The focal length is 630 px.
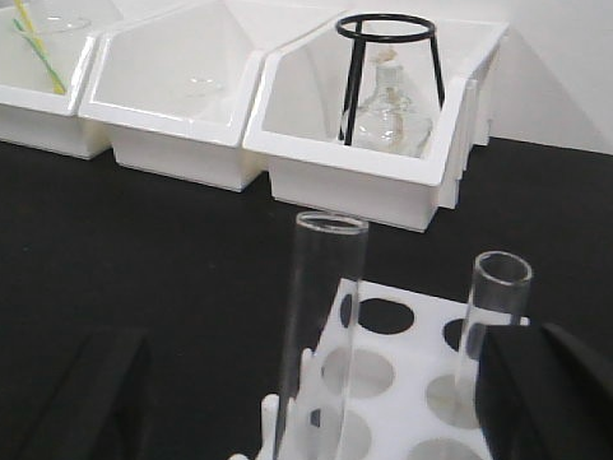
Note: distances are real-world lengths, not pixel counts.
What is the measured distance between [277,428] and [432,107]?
1.375 ft

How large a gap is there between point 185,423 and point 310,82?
1.060 feet

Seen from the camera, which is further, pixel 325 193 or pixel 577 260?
pixel 325 193

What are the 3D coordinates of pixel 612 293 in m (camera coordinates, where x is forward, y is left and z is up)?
(0.406, -0.196, -0.041)

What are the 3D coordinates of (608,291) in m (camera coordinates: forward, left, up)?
(0.409, -0.194, -0.039)

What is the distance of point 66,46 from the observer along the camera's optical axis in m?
0.647

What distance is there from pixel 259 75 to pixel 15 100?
0.755 ft

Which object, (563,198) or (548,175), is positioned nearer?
(563,198)

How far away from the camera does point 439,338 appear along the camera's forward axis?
0.226 m

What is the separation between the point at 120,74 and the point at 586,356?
52.3cm

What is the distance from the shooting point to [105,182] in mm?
541

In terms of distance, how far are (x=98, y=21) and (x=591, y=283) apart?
583 millimetres

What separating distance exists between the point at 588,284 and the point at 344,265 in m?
0.320

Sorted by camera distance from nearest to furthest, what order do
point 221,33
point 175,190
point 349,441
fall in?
point 349,441
point 175,190
point 221,33

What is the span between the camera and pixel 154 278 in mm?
422

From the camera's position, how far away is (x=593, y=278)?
1.381 feet

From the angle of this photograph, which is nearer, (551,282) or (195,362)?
(195,362)

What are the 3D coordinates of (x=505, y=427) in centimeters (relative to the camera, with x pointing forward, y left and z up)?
(9.6, -3.0, -3.0)

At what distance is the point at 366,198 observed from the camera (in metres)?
0.470

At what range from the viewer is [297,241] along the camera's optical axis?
5.87 inches

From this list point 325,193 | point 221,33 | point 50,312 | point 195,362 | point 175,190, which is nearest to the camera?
point 195,362

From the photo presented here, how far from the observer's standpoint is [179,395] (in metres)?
0.333

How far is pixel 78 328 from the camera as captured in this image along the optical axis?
0.381 meters
